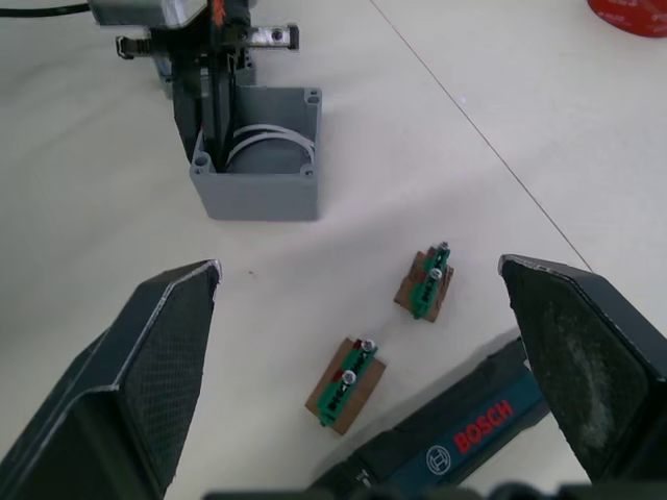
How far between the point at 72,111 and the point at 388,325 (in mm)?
254

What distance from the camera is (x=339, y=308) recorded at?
0.24 meters

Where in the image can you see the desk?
[94, 218]

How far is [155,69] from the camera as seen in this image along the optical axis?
0.30 m

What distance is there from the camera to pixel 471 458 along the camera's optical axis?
0.18 meters

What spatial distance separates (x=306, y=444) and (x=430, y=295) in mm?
105

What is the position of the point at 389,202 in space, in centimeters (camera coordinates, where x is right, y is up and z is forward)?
(3.7, 3.0, 27.3)

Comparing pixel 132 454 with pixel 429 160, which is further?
pixel 429 160

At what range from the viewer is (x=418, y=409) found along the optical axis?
202 millimetres

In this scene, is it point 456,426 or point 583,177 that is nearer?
point 456,426

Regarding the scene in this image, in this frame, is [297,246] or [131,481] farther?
[297,246]

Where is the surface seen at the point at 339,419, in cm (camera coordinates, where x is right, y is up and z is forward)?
(0.3, -8.7, 20.6)

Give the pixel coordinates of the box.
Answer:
[258,168]

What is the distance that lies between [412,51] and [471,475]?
0.34 m

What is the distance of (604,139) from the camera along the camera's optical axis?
1.135 ft

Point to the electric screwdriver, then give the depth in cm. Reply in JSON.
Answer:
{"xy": [459, 444], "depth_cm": 18.5}

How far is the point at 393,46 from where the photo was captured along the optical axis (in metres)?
0.37

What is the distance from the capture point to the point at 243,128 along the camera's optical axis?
0.885 feet

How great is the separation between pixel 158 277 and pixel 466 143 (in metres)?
0.28

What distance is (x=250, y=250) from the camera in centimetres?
24.6
